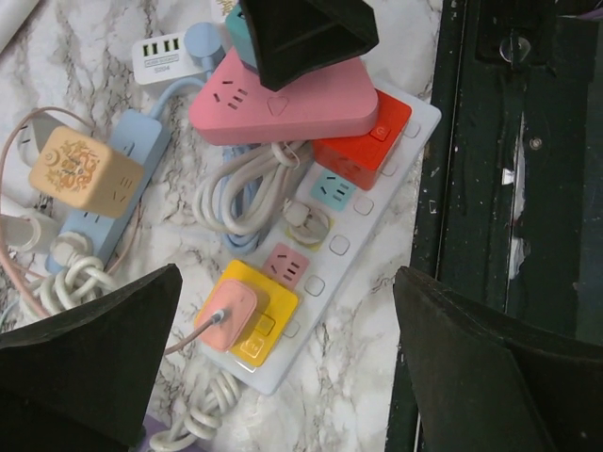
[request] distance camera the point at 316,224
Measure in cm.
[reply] 30.5 cm.
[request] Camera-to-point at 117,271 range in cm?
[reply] 36.7 cm.
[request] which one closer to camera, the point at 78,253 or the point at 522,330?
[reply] The point at 522,330.
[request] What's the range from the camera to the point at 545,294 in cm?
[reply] 33.6 cm.
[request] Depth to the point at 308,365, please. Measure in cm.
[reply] 34.2 cm.
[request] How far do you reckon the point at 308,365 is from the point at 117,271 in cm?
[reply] 21.1 cm.
